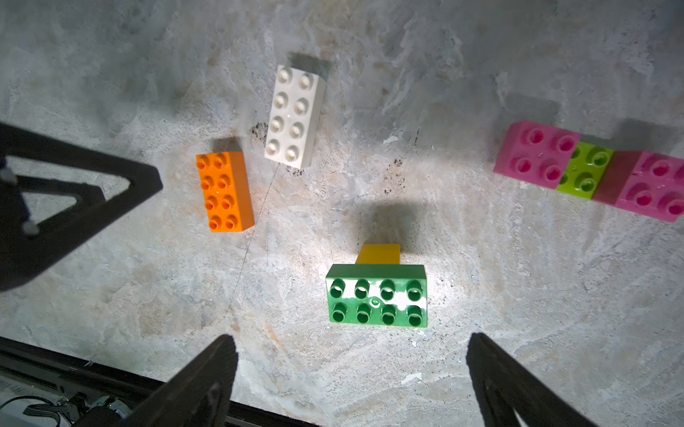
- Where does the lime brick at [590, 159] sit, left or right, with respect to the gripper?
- For the lime brick at [590, 159], it's right.
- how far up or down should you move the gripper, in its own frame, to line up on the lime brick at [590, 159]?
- Go 4.7 cm up.
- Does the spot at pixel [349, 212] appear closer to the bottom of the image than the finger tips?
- No.
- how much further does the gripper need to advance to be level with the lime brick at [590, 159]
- About 9.0 cm along the axis.
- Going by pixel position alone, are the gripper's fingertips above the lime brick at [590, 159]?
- No.
